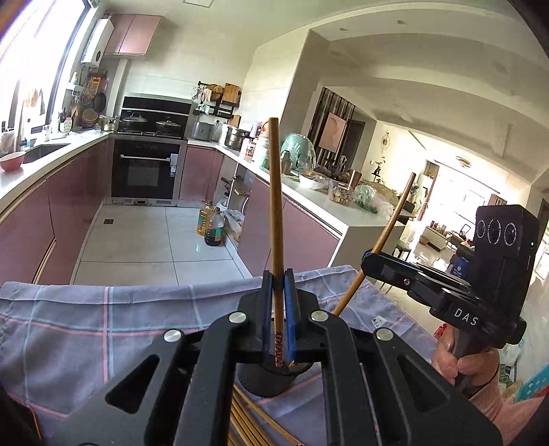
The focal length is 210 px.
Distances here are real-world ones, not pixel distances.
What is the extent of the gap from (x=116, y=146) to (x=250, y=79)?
184.5cm

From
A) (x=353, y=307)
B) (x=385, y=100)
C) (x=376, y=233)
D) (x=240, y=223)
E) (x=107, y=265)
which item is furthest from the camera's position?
(x=385, y=100)

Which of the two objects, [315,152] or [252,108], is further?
[315,152]

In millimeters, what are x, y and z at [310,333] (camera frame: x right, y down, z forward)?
(13, 43, 73)

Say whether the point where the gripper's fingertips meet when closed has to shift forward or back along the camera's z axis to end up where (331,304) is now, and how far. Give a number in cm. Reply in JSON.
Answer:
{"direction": "forward", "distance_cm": 32.3}

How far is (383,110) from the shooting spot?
3585 millimetres

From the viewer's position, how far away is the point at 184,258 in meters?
1.559

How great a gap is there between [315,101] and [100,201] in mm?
3497

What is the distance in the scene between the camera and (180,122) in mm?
2188

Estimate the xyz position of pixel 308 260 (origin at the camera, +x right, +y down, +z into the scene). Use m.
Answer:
(0.147, 0.178, 0.957)

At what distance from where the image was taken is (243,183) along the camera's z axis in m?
1.751

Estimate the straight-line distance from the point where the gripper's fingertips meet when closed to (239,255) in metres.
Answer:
1.568

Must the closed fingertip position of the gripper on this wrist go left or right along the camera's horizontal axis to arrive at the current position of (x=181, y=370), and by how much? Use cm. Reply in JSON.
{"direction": "left", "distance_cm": 3.3}

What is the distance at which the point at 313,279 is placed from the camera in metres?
0.526

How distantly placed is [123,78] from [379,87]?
140.96 inches

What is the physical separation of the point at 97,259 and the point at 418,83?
3499 mm

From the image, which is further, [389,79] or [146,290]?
[389,79]

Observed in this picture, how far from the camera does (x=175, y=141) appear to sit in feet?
6.374

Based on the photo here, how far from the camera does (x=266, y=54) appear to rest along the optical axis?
78.51 inches

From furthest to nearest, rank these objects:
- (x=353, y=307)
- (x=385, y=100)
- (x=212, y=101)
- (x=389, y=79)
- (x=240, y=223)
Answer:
(x=385, y=100) > (x=212, y=101) > (x=389, y=79) > (x=240, y=223) > (x=353, y=307)

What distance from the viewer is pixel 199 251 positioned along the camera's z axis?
5.595 feet

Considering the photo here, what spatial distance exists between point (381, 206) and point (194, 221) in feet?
5.927

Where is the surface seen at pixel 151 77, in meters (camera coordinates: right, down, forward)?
(-1.542, -1.784, 1.811)

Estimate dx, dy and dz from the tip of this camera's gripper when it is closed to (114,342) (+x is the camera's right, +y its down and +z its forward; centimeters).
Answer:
(-24.4, 14.7, 7.7)

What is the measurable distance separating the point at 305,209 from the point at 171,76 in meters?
2.481

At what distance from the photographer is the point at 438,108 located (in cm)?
211.1
